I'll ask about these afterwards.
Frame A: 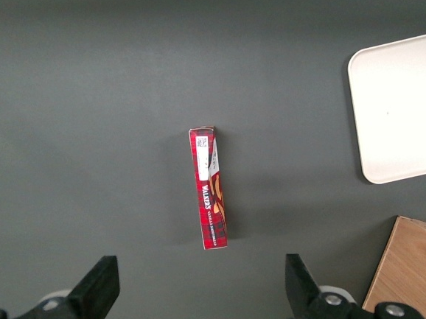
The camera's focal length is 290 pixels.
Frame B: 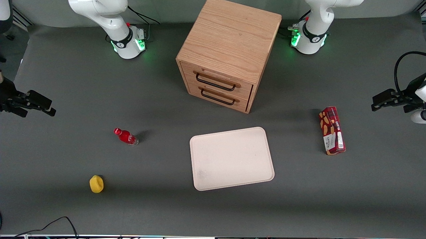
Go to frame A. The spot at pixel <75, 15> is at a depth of 54.8 cm.
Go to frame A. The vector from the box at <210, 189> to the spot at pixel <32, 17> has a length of 46.7 cm.
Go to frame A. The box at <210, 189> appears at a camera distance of 48.2 cm.
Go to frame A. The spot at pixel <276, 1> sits 53.3 cm from the camera.
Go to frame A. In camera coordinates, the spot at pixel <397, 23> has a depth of 53.0 cm.
